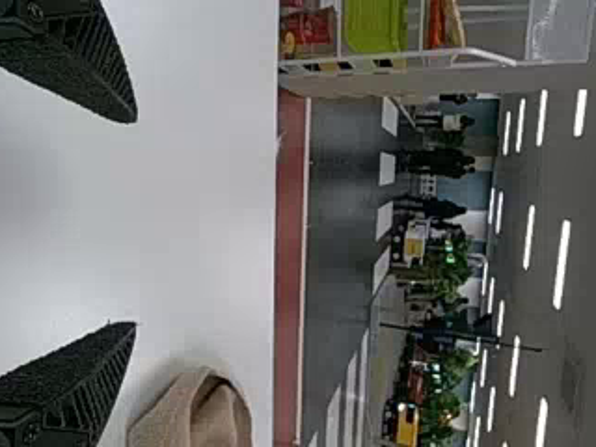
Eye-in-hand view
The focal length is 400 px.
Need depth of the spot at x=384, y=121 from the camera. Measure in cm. 666.1 centimeters
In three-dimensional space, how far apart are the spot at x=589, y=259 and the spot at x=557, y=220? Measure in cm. 159.0 centimeters
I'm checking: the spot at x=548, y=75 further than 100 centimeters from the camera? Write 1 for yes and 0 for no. 1
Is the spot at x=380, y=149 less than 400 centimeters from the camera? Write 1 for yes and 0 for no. 0
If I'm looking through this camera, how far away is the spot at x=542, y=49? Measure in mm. 1406 millimeters
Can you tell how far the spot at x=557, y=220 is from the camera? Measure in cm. 617.2 centimeters
